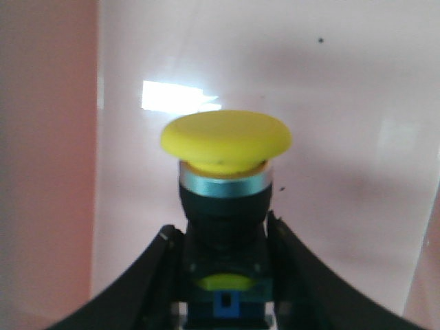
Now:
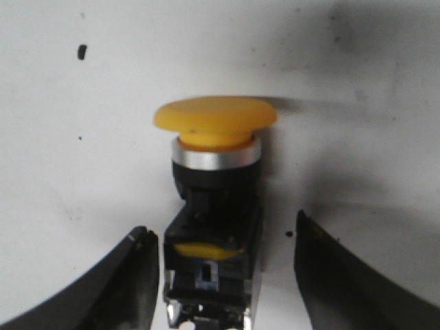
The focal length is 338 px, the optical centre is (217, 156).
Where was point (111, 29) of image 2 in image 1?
out of view
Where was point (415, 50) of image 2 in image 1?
out of view
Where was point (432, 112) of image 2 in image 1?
out of view
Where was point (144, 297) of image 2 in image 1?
on the gripper
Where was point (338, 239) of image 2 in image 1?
on the gripper
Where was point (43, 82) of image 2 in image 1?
out of view
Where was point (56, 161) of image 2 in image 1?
out of view
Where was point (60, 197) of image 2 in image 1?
out of view
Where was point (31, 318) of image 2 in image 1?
on the gripper
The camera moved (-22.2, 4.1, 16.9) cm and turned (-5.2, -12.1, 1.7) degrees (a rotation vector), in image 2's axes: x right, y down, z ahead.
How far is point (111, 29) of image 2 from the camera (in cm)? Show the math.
Same point in image 1: out of view, so can't triangulate
Depth by eye ≈ 12.6 cm
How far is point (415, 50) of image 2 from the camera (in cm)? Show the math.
Same point in image 1: out of view, so can't triangulate
Depth by eye ≈ 10.6 cm
